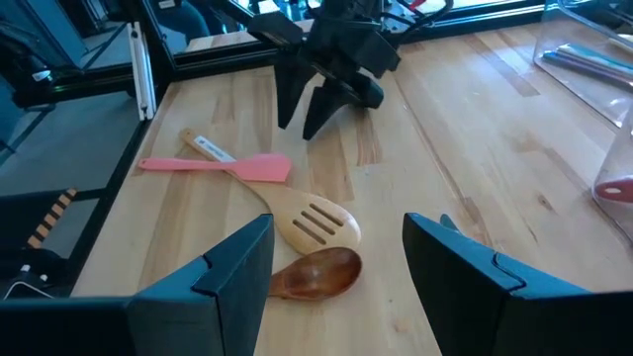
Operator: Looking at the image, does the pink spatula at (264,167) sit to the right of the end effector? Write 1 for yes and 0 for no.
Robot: 0
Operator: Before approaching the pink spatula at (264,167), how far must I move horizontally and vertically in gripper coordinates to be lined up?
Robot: left by 6.7 centimetres / down by 6.2 centimetres
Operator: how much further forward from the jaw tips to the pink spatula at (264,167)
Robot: 24.2 centimetres
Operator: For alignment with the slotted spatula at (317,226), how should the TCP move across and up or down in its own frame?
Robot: left by 0.9 centimetres / down by 9.5 centimetres
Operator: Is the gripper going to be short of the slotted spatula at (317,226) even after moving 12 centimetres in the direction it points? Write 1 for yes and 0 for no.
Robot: 1
